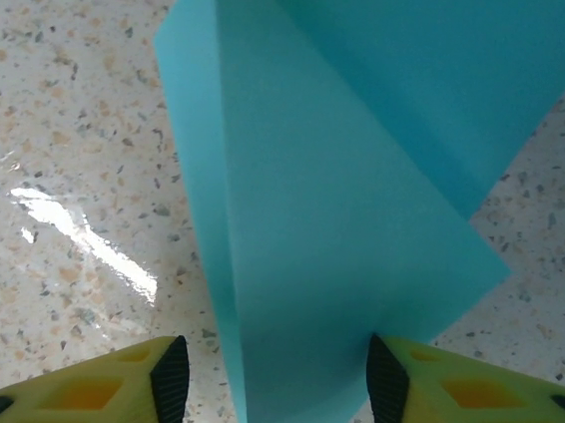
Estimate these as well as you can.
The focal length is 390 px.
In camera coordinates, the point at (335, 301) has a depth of 4.2 inches.
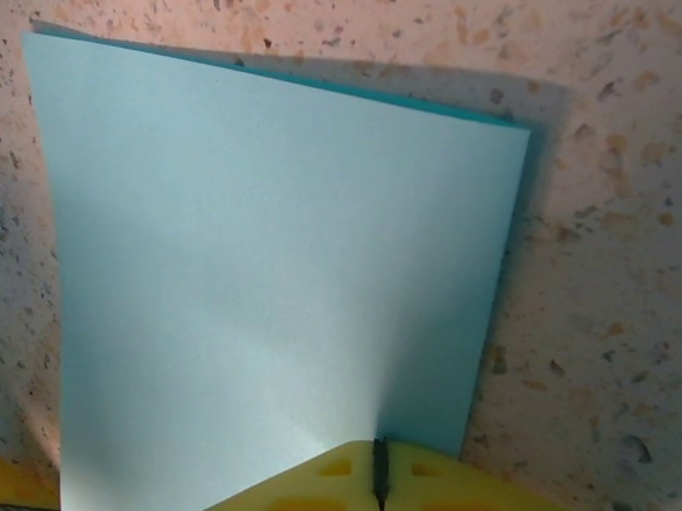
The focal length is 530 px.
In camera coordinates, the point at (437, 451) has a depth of 3.4 inches.
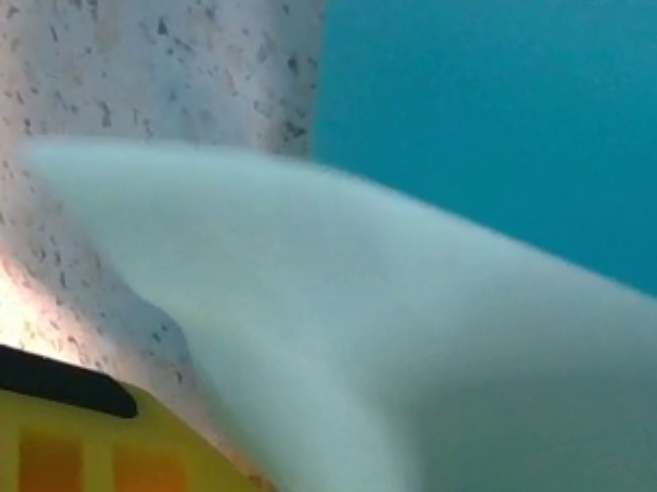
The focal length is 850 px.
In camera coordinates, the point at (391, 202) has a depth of 3.4 inches.
